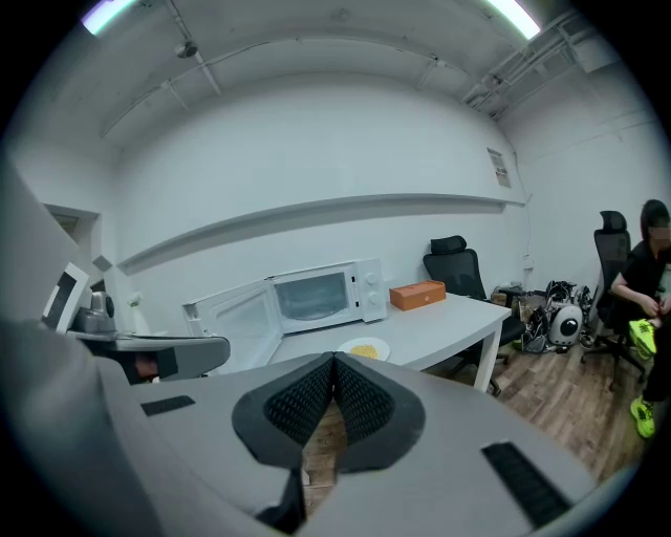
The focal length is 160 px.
(1) Next, the distance between the spot at pixel (331, 293) and the spot at pixel (331, 143). [m] Round it.
Solution: They're about 1.21 meters apart.
(2) farther from camera: the spot at pixel (418, 323) or the spot at pixel (341, 147)?
Solution: I think the spot at pixel (341, 147).
(3) Determine whether the spot at pixel (386, 347) is positioned farther from the camera than the spot at pixel (432, 213). Answer yes or no.
Solution: No.
